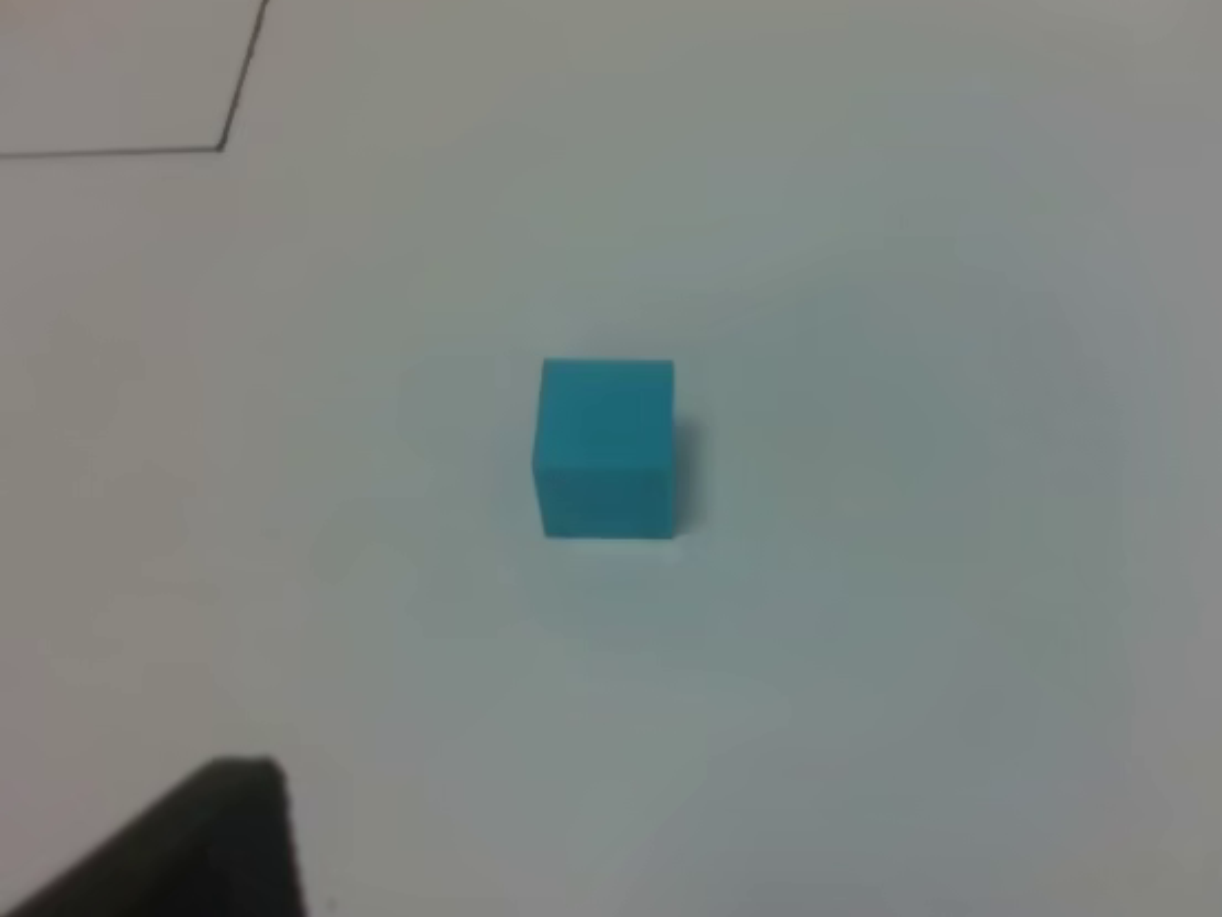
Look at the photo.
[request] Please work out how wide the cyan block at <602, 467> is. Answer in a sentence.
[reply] The physical width of the cyan block at <602, 467> comes out to 0.037 m.
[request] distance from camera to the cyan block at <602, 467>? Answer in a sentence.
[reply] The cyan block at <602, 467> is at a depth of 0.355 m.
